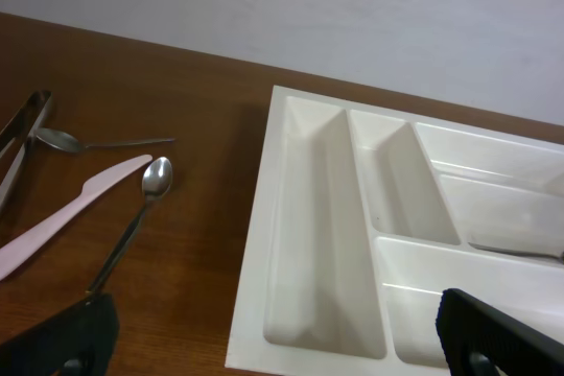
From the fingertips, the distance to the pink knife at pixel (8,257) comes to twenty-three centimetres.
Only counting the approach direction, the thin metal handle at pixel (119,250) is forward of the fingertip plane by fourteen centimetres.
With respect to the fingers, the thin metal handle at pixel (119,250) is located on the left.
